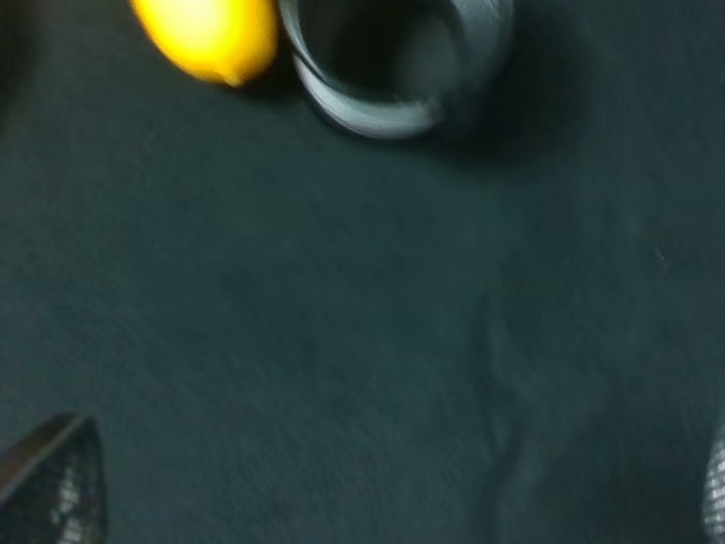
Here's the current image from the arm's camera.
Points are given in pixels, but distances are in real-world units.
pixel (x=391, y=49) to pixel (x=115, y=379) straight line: 213 millimeters
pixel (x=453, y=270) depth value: 407 millimeters
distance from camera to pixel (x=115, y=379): 394 millimeters
